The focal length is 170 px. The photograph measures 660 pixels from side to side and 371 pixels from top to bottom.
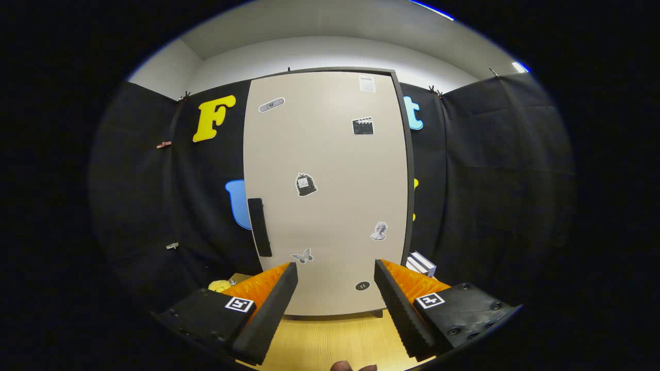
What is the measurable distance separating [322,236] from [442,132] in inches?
42.51

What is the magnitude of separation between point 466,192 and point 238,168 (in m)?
1.29

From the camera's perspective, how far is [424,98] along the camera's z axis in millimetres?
848

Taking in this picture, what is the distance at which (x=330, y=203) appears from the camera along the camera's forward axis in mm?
305

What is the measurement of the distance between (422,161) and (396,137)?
28.11 inches

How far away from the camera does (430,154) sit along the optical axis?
0.89m

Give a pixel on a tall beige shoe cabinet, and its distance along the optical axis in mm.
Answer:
(330, 169), 300 mm

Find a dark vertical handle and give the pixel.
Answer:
(260, 226)

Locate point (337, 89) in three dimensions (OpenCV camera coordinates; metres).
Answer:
(0.009, -0.241, 0.287)

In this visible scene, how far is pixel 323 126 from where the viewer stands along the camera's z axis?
292 millimetres

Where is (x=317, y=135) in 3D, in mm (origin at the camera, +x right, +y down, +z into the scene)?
(-30, -118, 293)

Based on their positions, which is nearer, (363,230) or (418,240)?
(363,230)

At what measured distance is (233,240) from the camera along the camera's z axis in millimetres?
751

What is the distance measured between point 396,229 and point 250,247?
2.481ft

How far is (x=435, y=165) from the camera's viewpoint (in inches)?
35.39

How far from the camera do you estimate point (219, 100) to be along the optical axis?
69.5cm

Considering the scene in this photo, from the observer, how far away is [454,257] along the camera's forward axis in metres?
0.84

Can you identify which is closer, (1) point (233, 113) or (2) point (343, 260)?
(2) point (343, 260)
